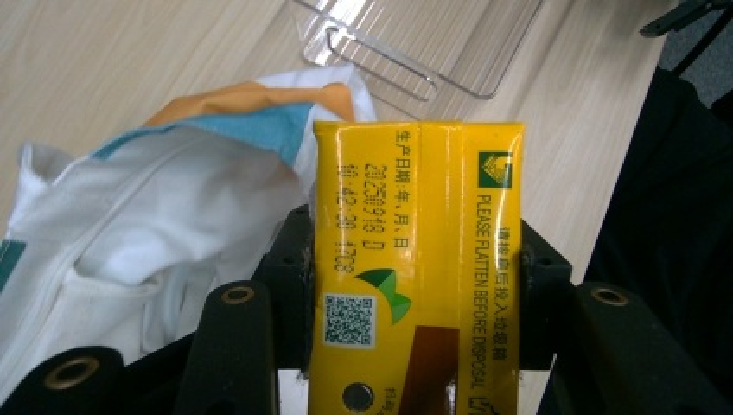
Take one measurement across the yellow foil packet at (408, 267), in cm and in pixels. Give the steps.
Actual span ≈ 4.2 cm
Opposite edges: (317, 266), (518, 270)
Span in pixels = √((518 - 317)² + (270 - 266)²) = 201 px
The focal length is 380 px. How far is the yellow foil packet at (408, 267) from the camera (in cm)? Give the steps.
Distance = focal length × actual span / span in pixels = 380 × 4.2 / 201 = 7.9 cm
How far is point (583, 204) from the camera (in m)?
0.31
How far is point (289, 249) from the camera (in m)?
0.08
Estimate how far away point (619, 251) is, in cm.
38.0
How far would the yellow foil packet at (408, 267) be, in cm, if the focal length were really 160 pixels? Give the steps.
Distance = focal length × actual span / span in pixels = 160 × 4.2 / 201 = 3.3 cm
